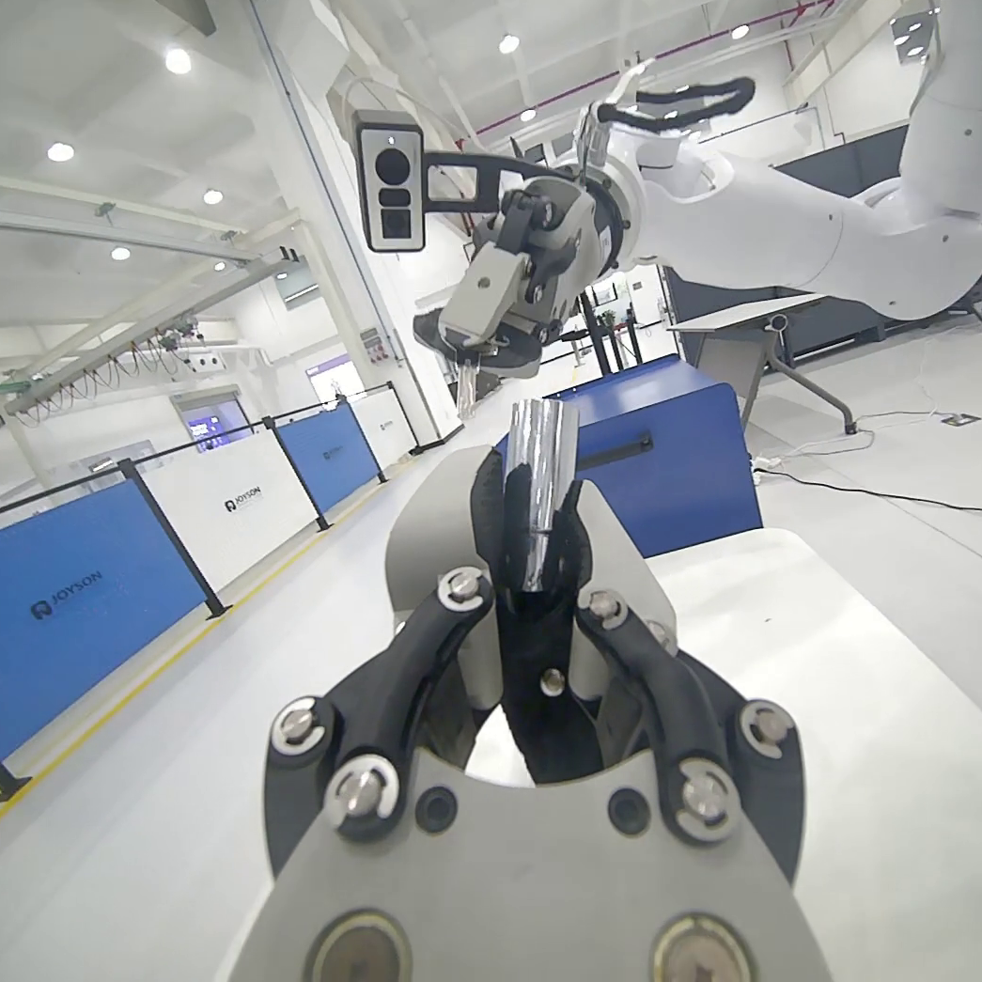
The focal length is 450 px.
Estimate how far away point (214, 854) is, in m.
1.174
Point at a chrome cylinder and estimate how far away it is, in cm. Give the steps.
Position in the image: (541, 445)
Endpoints: (528, 591), (546, 400)
Size in pixels = √((546 - 528)² + (591 - 400)²) = 192 px
Physical size ≈ 5.2 cm
Depth = focal length × physical size / size in pixels = 450 × 5.2 / 192 = 12.2 cm
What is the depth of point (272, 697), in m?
1.852
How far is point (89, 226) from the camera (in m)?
3.773
